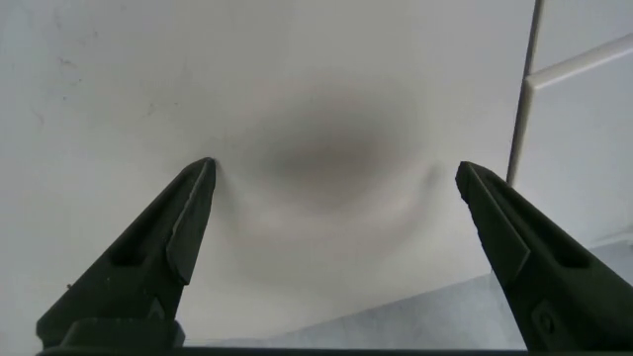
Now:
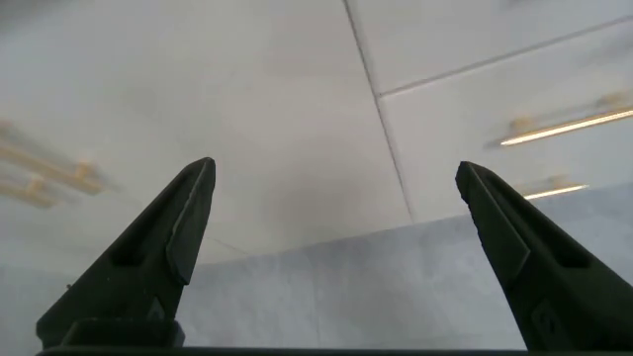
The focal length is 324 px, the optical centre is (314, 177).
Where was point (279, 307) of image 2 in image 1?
out of view
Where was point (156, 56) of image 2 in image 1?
out of view
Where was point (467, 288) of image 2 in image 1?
out of view
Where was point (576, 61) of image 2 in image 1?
out of view
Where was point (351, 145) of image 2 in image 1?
[407, 208]
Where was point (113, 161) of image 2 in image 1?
out of view
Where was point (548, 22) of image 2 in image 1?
out of view
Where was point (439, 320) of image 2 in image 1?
out of view
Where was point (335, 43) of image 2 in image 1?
out of view
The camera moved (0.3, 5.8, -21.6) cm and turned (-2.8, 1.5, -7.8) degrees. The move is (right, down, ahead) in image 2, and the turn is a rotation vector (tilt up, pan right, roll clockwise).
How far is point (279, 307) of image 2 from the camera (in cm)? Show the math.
In image 1: out of view, so can't triangulate
Estimated depth: about 86.2 cm
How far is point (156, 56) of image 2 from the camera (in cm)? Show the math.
In image 1: out of view, so can't triangulate
Estimated depth: about 28.1 cm
